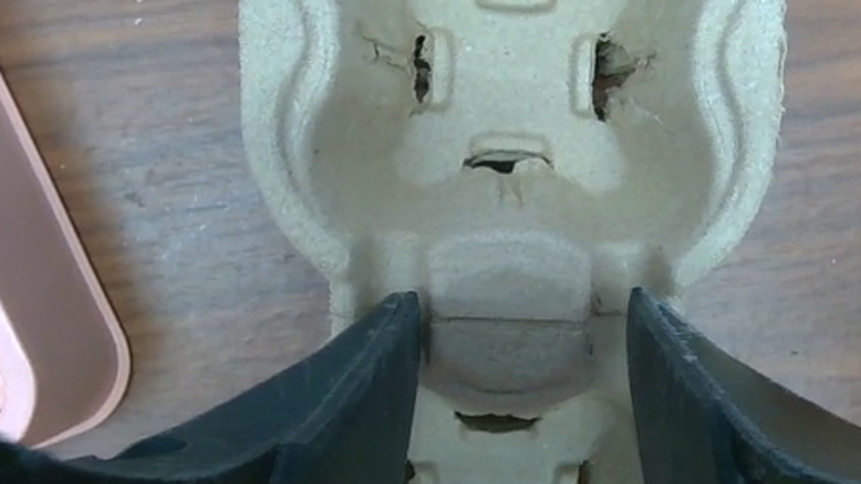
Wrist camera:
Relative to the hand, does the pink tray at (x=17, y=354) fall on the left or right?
Left.
